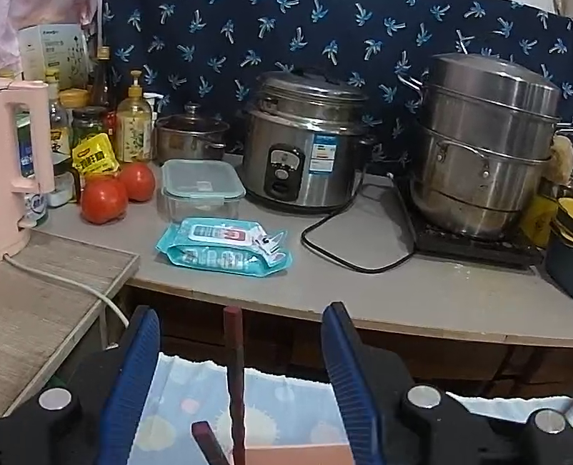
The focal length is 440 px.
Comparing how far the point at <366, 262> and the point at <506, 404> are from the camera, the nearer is the point at <506, 404>.
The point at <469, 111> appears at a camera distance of 27.8 inches.
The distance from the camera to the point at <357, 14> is 37.7 inches.
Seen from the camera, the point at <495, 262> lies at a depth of 31.7 inches.
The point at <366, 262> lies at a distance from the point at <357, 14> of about 23.9 inches.
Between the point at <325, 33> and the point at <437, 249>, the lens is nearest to the point at <437, 249>.
